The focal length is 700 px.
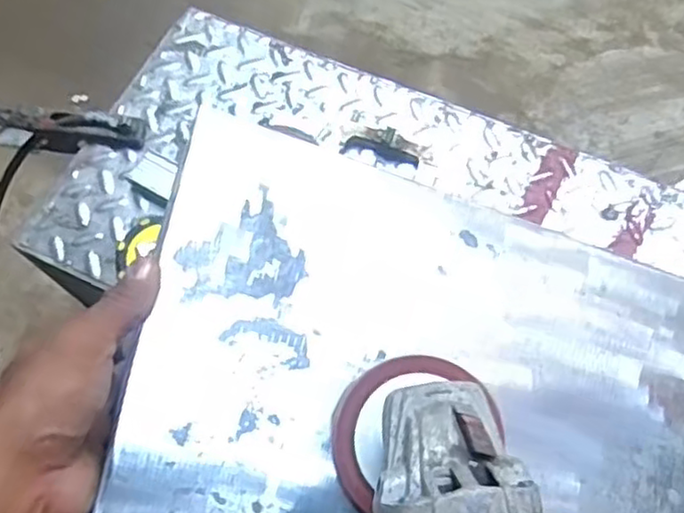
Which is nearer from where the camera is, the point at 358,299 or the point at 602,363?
the point at 358,299

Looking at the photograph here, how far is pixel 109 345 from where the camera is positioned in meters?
0.34

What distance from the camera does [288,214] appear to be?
1.377ft

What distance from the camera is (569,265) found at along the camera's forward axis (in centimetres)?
48.7

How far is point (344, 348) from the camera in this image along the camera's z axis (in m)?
0.40

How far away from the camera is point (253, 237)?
1.338 ft

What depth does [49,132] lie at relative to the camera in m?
0.70

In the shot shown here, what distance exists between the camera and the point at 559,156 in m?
0.63

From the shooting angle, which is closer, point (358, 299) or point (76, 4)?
point (358, 299)

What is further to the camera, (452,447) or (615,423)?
(615,423)

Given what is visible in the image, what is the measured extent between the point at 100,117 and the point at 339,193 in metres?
0.33

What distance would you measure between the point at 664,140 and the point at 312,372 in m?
0.79

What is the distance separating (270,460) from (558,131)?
2.550ft

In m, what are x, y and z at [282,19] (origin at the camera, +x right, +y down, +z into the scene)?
(-0.091, -0.368, 1.128)

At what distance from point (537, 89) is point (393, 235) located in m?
0.69

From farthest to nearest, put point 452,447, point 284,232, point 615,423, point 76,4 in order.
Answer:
point 76,4, point 615,423, point 284,232, point 452,447

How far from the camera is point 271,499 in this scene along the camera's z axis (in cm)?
35.6

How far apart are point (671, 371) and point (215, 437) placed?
337mm

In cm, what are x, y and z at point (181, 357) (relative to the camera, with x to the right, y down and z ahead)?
(-8.4, 5.4, 36.8)

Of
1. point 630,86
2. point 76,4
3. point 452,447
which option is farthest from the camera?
point 76,4

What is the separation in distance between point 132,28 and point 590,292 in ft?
3.21

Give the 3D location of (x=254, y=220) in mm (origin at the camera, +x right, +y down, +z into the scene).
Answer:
(-50, -21, 413)

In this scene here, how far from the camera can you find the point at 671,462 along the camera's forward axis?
18.27 inches
